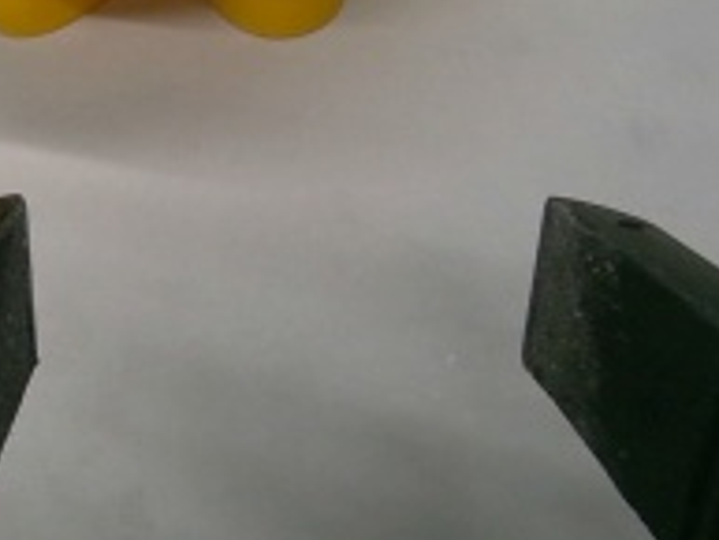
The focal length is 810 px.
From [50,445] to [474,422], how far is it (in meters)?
0.070

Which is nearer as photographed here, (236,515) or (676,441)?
(676,441)

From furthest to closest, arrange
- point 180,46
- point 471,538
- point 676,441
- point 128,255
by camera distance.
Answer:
point 180,46
point 128,255
point 471,538
point 676,441

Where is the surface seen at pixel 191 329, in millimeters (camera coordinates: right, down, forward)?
(-30, 11, 142)

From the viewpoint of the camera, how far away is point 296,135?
0.537 ft

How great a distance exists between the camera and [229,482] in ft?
0.423

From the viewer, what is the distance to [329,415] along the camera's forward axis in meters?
0.135

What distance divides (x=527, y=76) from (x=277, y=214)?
0.193 feet

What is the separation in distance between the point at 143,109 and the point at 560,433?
4.05 inches

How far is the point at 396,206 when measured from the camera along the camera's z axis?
15.5cm

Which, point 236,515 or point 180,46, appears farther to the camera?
point 180,46

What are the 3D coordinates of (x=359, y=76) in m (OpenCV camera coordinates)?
(0.000, -0.041, 0.171)

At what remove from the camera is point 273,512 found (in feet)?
0.416

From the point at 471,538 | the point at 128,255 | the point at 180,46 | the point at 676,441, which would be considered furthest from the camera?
the point at 180,46

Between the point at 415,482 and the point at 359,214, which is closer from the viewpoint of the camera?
the point at 415,482

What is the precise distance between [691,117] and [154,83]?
0.351ft

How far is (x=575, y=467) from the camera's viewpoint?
131 millimetres

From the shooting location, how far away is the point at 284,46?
176 millimetres

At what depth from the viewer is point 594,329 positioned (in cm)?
9.3

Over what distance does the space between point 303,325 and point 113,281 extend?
0.037 metres

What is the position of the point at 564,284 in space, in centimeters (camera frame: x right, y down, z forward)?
(2.3, 0.2, 9.8)

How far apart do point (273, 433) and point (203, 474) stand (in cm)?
1.3

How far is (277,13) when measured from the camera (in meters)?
0.172
